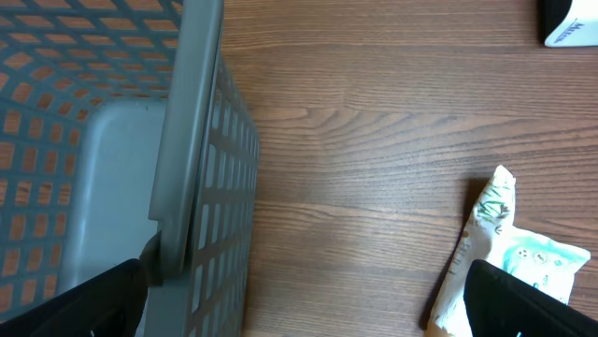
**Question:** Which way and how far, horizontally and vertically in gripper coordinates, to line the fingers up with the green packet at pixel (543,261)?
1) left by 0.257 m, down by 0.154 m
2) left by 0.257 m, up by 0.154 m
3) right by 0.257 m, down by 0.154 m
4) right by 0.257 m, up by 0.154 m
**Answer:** 3

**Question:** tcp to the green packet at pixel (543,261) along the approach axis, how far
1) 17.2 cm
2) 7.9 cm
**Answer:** 1

